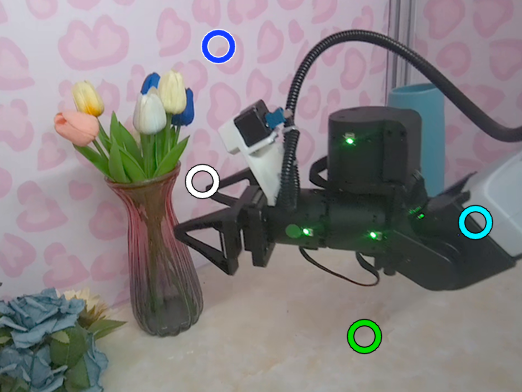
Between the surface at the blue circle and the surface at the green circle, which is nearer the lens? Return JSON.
{"result": "surface at the green circle"}
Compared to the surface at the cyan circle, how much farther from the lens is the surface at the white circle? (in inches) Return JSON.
{"result_in": 13.0}
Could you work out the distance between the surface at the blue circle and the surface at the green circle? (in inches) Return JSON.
{"result_in": 17.7}
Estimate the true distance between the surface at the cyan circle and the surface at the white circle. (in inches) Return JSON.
{"result_in": 16.5}
